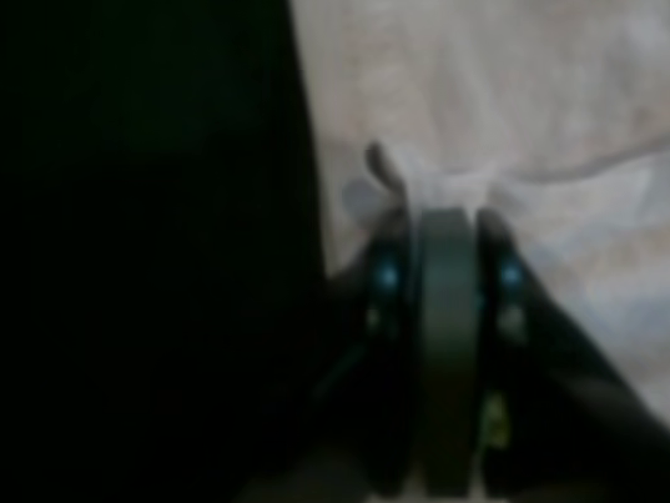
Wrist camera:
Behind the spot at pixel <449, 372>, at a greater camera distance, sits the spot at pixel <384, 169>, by 39 mm.
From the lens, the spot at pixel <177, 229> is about 145 mm away.
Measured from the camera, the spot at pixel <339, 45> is 133 mm away.
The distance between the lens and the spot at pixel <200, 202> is 143 mm.
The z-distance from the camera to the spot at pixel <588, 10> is 128 mm.
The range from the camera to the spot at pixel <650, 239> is 126 mm.
